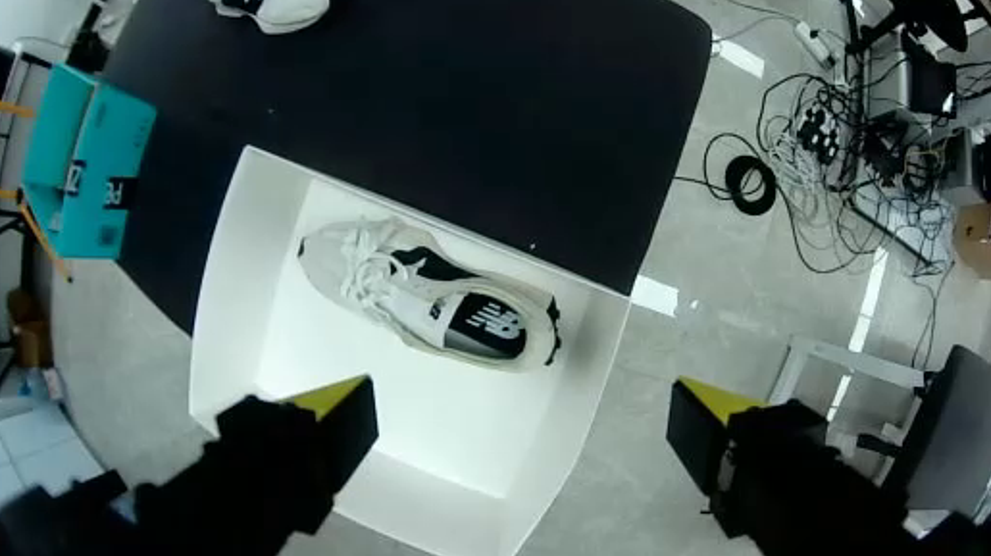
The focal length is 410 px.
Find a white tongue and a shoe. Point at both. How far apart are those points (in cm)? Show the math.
White tongue: pixel (426, 318), depth ≈ 34.7 cm
Shoe: pixel (383, 270), depth ≈ 37.2 cm
Offset in the image plane ≈ 6.2 cm
Depth offset = 37.2 - 34.7 = 2.5 cm
Distance = √(offset in the image plane² + depth offset²) = √(6.2² + 2.5²) = 6.7 cm
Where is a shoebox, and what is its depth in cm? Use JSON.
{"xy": [474, 454], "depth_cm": 44.2}
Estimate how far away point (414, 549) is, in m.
1.197
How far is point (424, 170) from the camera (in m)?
0.451
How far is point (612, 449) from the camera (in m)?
1.186
